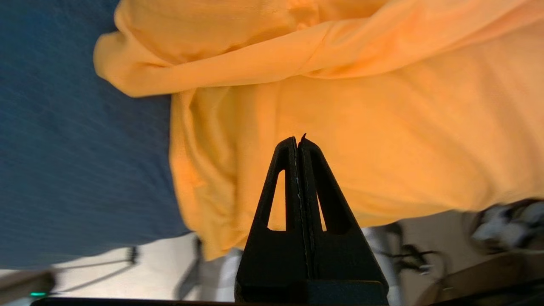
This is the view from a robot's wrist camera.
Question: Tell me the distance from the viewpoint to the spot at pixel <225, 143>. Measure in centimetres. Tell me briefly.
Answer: The spot at pixel <225, 143> sits about 20.4 centimetres away.

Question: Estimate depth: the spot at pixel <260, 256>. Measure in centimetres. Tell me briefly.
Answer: It's 7.6 centimetres away.

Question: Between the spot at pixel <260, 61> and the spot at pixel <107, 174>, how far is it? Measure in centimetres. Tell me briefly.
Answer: Approximately 13.3 centimetres.

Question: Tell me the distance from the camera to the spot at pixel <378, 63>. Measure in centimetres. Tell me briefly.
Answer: Somewhere near 21.7 centimetres.

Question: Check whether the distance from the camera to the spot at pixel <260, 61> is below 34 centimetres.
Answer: yes

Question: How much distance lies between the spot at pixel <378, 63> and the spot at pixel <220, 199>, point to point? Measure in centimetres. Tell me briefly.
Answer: Close to 16.6 centimetres.

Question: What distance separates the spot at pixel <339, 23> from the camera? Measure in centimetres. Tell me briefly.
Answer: Looks like 18.1 centimetres.

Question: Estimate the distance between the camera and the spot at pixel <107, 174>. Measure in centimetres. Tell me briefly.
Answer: Depth: 19.5 centimetres.

